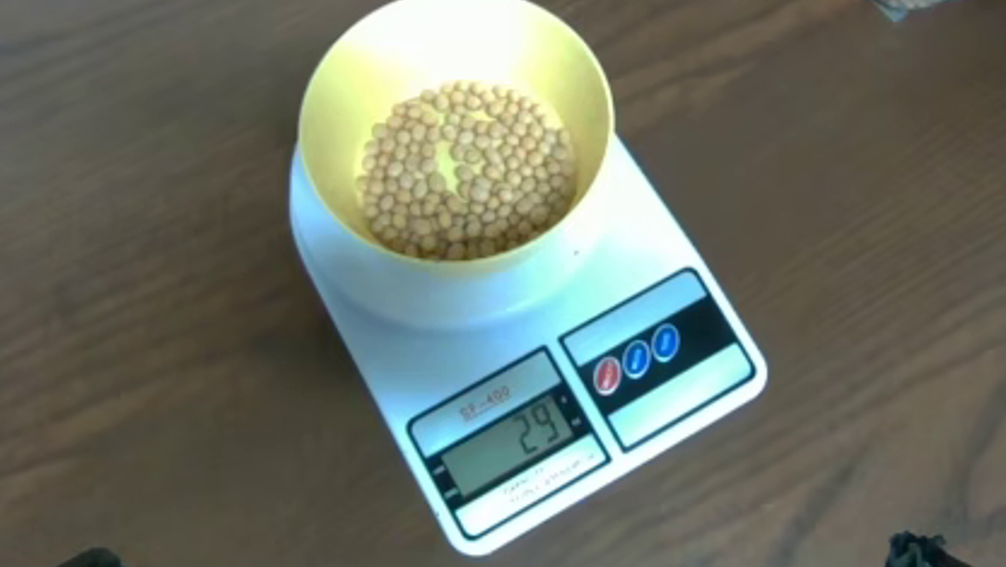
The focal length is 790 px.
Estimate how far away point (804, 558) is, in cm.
32.2
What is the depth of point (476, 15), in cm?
32.1
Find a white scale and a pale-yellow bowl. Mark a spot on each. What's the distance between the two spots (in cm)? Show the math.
White scale: at (541, 396), depth ~ 32.7 cm
Pale-yellow bowl: at (445, 34), depth ~ 32.9 cm
Difference in the image plane ~ 15.7 cm
Depth difference = 32.9 - 32.7 = 0.2 cm
Total distance = sqrt(difference in the image plane**2 + depth difference**2) = sqrt(15.7**2 + 0.2**2) = 15.7 cm
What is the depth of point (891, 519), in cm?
32.6
